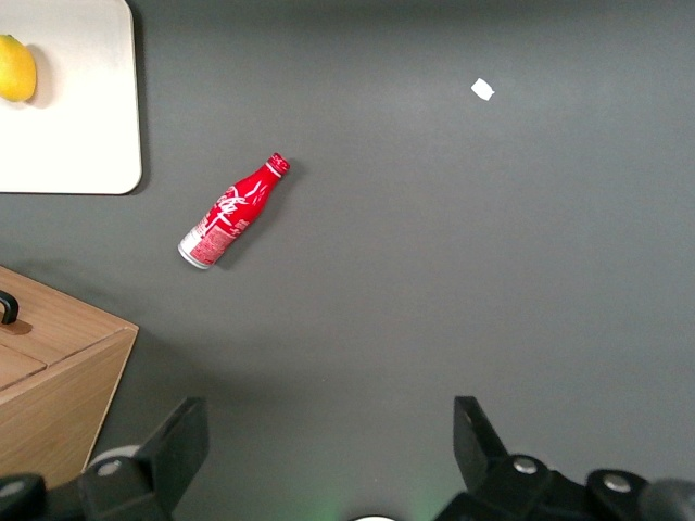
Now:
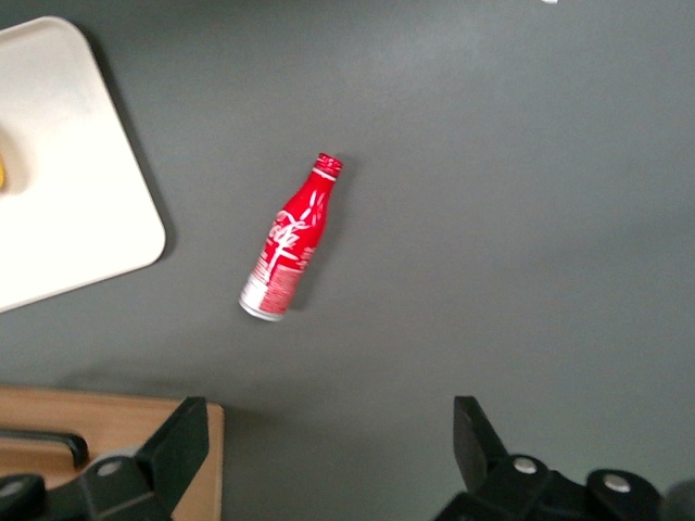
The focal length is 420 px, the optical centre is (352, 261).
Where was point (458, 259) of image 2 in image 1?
[361, 270]
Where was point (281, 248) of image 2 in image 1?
[222, 213]
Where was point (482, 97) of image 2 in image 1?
[414, 151]
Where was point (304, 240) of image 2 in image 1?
[241, 213]
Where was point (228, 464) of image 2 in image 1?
[128, 377]
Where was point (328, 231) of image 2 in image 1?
[266, 213]
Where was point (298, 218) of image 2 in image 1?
[241, 195]
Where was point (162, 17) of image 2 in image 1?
[194, 17]
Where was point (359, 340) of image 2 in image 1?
[265, 309]
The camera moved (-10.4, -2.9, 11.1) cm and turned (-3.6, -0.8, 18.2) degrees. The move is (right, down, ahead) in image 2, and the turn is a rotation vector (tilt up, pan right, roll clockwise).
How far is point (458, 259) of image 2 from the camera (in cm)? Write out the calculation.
Match in image 1: (361, 270)
Lens distortion: small
With the camera's turn undone = (361, 270) rotated by (3.6, 0.8, -18.2) degrees = (365, 240)
Disparity in x = 365 - 458 = -93 px
Pixels from centre = 365 - 352 = 13 px
Depth = (focal length * move right - pixels from centre * move ahead) / disparity = (420 * (-10.4) - 13 * 11.1) / (-93) = (-4368 - 144.3) / (-93) = -4512.3 / (-93) = 48.5 cm
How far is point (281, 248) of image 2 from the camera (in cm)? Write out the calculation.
Match in image 1: (222, 213)
Lens distortion: small
With the camera's turn undone = (222, 213) rotated by (3.6, 0.8, -18.2) degrees = (215, 229)
Disparity in x = 215 - 281 = -66 px
Pixels from centre = 215 - 352 = -137 px
Depth = (focal length * move right - pixels from centre * move ahead) / disparity = (420 * (-10.4) - (-137) * 11.1) / (-66) = (-4368 - (-1520.7)) / (-66) = -2847.3 / (-66) = 43.1 cm
